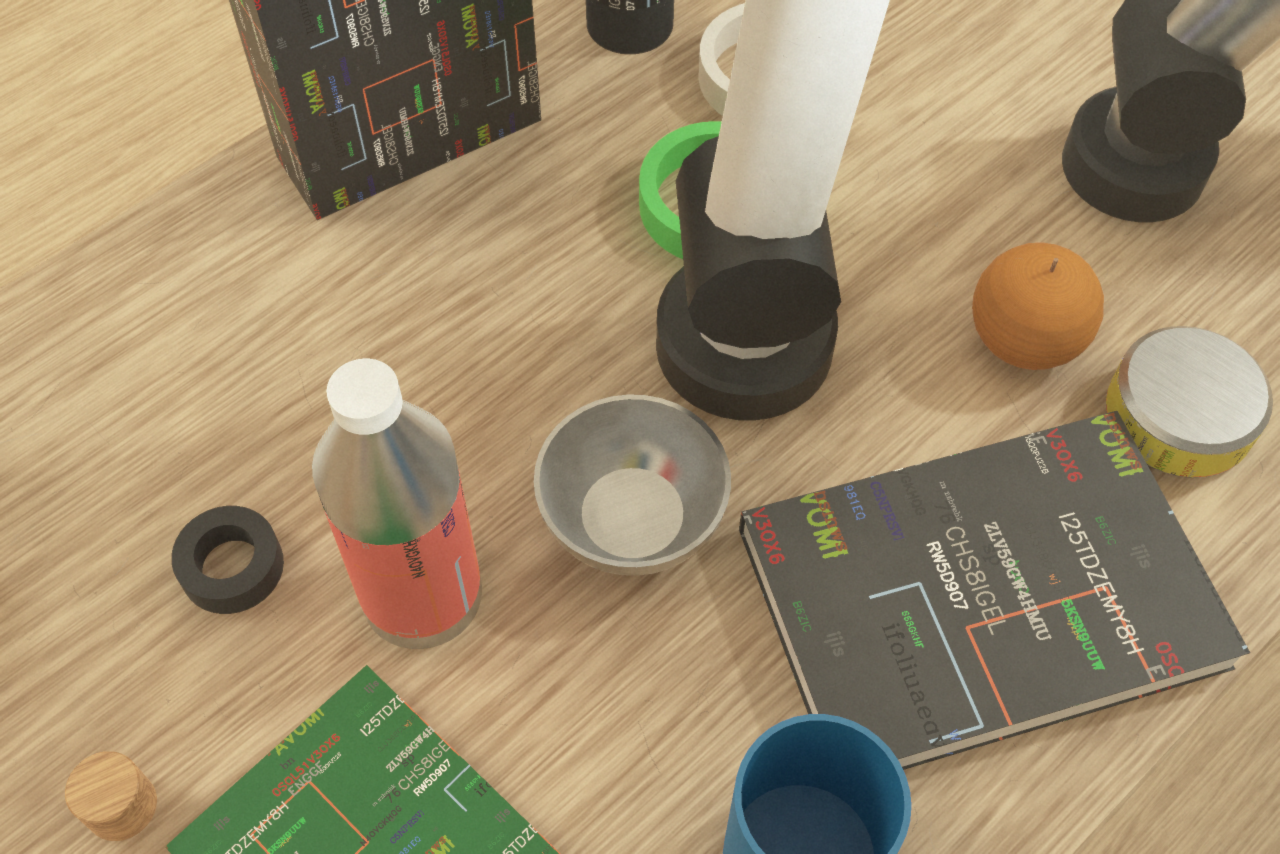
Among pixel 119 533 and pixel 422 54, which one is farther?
pixel 422 54

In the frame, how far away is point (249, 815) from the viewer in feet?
2.376

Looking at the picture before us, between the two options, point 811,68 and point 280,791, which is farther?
point 280,791

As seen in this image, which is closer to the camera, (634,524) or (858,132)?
(634,524)

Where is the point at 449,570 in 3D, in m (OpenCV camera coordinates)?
(-0.093, 0.070, 0.726)

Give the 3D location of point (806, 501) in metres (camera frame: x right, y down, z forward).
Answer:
(0.090, 0.040, 0.803)

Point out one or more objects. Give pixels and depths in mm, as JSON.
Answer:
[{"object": "bottle", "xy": [397, 509], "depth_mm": 658}]

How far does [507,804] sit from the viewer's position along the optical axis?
2.386ft

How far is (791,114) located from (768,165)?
0.121 ft

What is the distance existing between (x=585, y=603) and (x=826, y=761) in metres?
0.162

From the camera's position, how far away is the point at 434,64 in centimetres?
88.2

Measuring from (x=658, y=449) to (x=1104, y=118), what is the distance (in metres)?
0.362

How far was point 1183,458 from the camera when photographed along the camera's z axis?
0.818m

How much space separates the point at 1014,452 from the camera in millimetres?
820

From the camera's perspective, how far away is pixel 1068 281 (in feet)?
2.711

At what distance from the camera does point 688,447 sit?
0.821 m

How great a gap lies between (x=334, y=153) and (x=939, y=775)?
49.8 centimetres

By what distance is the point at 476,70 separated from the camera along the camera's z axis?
35.64 inches
